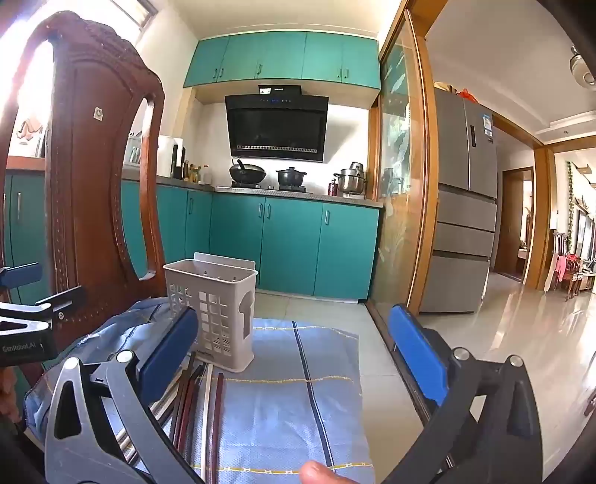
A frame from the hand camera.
How much more distant than the surface at (249, 255) is the surface at (268, 155), in m?
=> 0.3 m.
Tell me the distance from the viewpoint to the surface at (440, 199). [m]
=> 1.4 m.
What is the depth value of the surface at (202, 135), in m?
=> 2.0 m.
In this picture, how far from the camera is the surface at (331, 170), in m?
=> 2.0 m.
Give me the depth of the surface at (228, 76). [m]
=> 1.6 m.
How far does the surface at (331, 330) lie from the point of view of this shot, in m?
=> 0.4 m.
